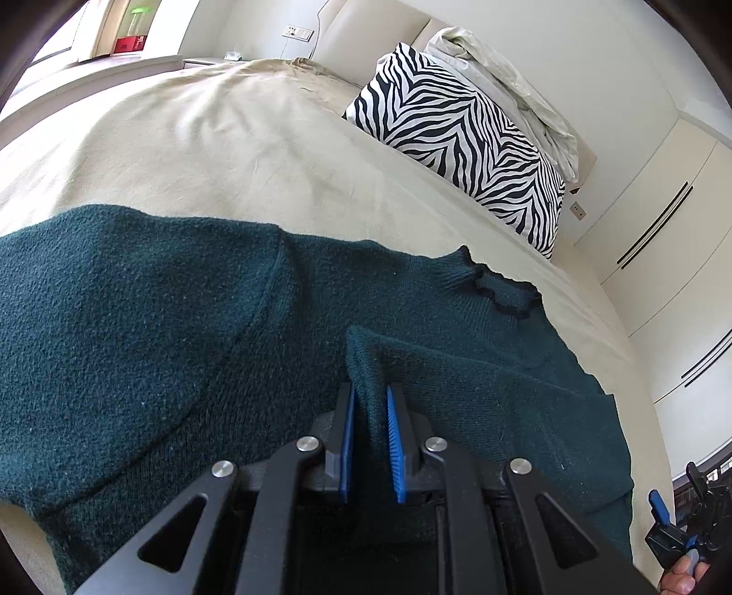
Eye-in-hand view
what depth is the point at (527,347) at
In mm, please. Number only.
199
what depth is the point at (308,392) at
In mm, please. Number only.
101
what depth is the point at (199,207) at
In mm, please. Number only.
128
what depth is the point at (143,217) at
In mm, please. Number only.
95
